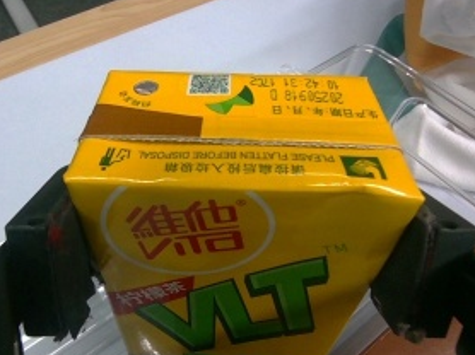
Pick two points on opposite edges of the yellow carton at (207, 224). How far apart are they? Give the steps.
Real size ≈ 6.6 cm
Endpoints: (83, 222), (403, 229)
Size in the image = sqrt((403 - 83)^2 + (229 - 222)^2) = 320 px
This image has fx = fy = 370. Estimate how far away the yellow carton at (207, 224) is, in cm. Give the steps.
Depth = focal length * real size / size in the image = 370 * 6.6 / 320 = 7.6 cm
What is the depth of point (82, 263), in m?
0.082
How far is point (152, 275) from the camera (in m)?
0.089
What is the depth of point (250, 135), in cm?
8.0
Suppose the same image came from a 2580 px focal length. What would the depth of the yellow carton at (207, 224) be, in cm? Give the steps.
Depth = focal length * real size / size in the image = 2580 * 6.6 / 320 = 53.2 cm
